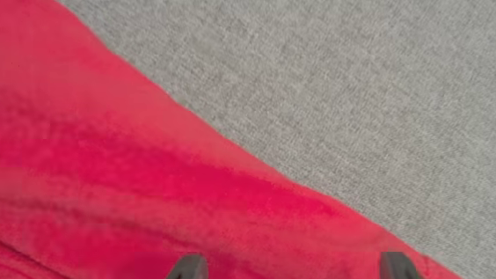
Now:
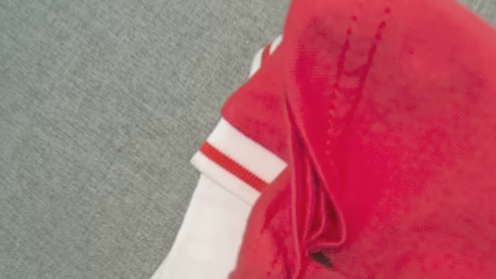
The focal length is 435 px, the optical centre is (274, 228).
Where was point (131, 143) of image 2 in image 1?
out of view
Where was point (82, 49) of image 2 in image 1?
out of view
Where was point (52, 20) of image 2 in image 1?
out of view
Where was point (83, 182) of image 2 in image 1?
out of view
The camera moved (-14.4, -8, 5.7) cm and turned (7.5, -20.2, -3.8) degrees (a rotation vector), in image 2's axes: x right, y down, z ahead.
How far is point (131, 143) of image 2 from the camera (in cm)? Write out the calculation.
Match in image 1: out of view, so can't triangulate
Depth by eye ≈ 15.3 cm
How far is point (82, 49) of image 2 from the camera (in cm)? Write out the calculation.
Match in image 1: out of view, so can't triangulate
Depth by eye ≈ 16.1 cm
